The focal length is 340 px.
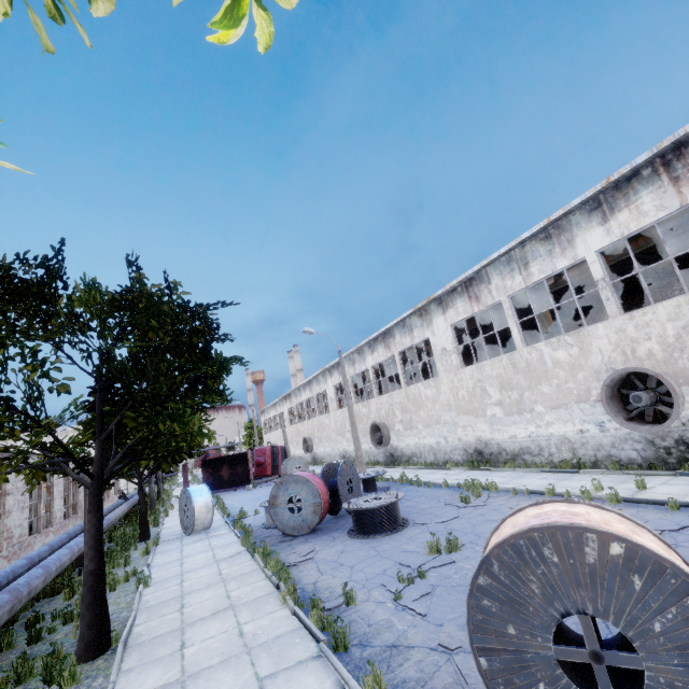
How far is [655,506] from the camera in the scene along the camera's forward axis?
8.70 m

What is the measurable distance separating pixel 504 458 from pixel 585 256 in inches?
394

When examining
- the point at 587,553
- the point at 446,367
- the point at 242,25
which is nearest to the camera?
the point at 242,25

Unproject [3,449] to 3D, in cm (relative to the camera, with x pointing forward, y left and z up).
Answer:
(634, 627, -193)

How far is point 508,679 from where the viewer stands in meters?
3.16

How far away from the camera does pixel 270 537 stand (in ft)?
41.8

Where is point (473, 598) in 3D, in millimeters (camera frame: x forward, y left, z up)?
(3379, -1262, -2487)

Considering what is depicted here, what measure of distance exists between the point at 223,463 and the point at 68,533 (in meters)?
19.0

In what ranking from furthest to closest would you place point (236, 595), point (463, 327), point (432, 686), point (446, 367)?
point (463, 327)
point (446, 367)
point (236, 595)
point (432, 686)

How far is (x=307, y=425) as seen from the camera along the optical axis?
43562mm

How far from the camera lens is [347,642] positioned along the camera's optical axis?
17.3 ft

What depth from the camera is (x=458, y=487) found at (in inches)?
582

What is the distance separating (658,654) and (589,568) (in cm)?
66

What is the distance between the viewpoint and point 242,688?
487cm

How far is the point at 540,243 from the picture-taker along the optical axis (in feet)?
49.1

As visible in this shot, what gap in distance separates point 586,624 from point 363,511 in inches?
335

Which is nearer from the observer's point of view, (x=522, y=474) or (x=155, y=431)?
(x=155, y=431)

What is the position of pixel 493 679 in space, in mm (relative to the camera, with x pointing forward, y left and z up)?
(3219, -1393, -3133)

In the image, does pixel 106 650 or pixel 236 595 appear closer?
pixel 106 650

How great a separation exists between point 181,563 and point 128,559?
259 centimetres

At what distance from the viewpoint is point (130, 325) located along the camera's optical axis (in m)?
7.55

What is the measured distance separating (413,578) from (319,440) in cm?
3412

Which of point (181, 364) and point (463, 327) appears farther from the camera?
point (463, 327)
